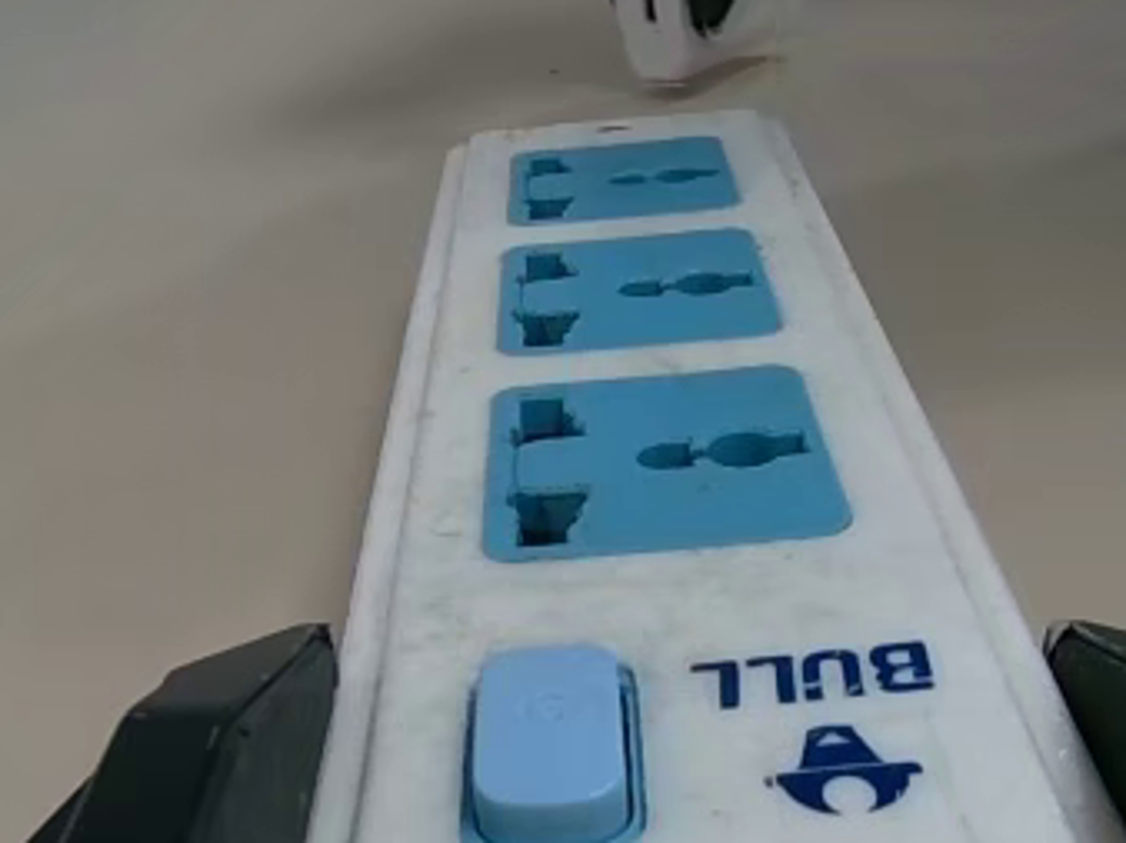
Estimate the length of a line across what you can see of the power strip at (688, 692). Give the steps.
True span ≈ 5.6 cm
Opposite edges: (315, 816), (1005, 588)
Apparent span = √((1005 - 315)² + (816 - 588)²) = 727 px
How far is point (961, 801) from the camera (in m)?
0.086
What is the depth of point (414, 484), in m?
0.129
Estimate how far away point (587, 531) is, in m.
0.117
